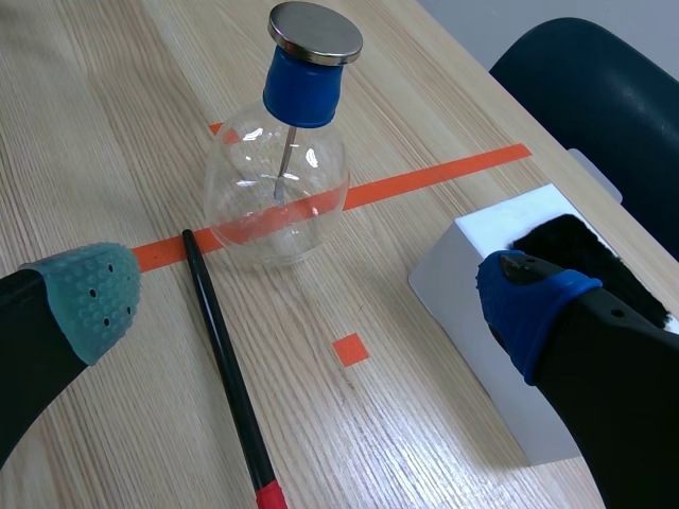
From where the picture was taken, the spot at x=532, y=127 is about 50.3 cm away.
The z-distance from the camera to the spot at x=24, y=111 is 30.6 cm.
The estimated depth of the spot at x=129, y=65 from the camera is 36.4 cm.
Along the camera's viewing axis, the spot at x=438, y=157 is 41.7 cm out.
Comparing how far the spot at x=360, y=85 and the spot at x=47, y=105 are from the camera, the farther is the spot at x=360, y=85.
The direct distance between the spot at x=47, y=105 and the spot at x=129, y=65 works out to 8.2 cm.
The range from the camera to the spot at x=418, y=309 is 31.2 cm.
